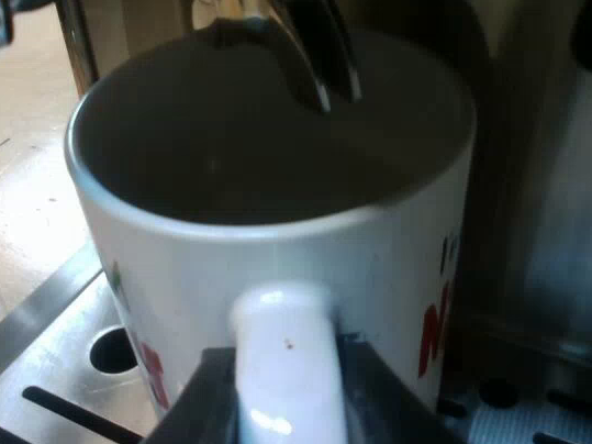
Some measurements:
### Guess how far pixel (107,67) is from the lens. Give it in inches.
7.9 in

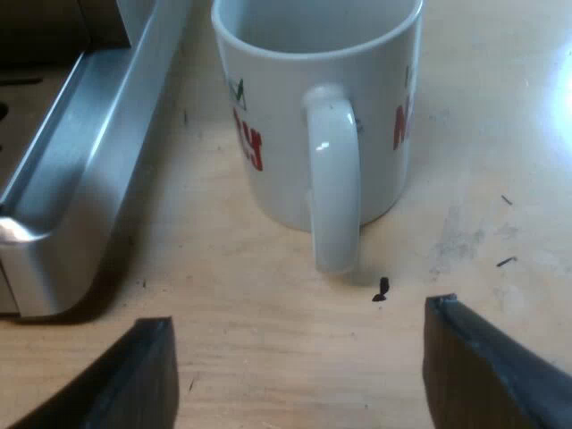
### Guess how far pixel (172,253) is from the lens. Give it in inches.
10.2 in

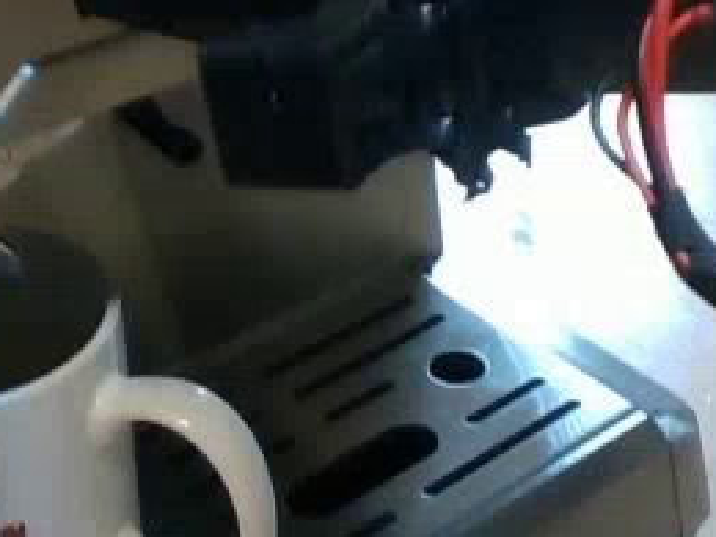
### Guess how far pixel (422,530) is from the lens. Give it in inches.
18.8 in

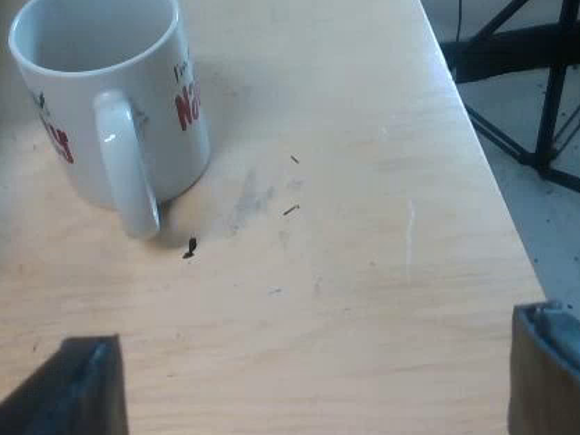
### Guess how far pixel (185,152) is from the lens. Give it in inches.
17.4 in

